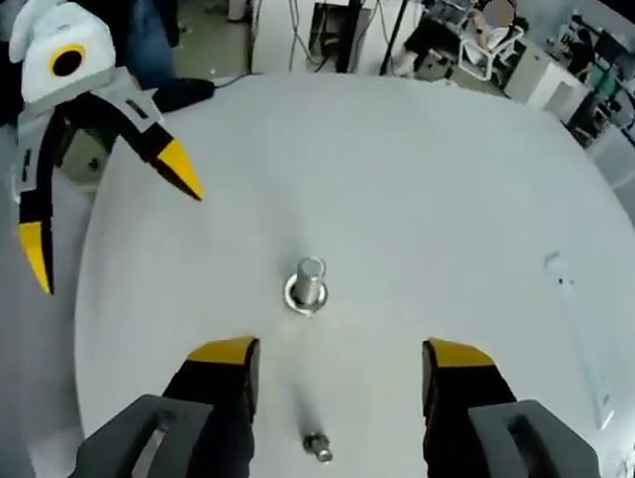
Is the thin small bolt @ 317,444 nearer the camera than the spot at pixel 384,103, or is it the reverse?
A: the spot at pixel 384,103
B: the thin small bolt @ 317,444
B
Please compare the large bolt @ 309,283 and the spot at pixel 154,298 and say which is nearer to the camera.
A: the large bolt @ 309,283
B: the spot at pixel 154,298
A
How far is it from the large bolt @ 309,283 over to the thin small bolt @ 317,444?
A: 6.0 centimetres
B: 12.4 centimetres
C: 25.5 centimetres
D: 2.9 centimetres
B
What's the depth to the spot at pixel 498,166?
A: 38.7 centimetres
B: 68.4 centimetres
A
What's the distance from my viewpoint to the spot at pixel 550,223?
A: 49.1 centimetres
B: 23.2 centimetres
C: 33.8 centimetres
C
which is deeper the spot at pixel 253,290 or the spot at pixel 356,436
A: the spot at pixel 253,290
B: the spot at pixel 356,436
A
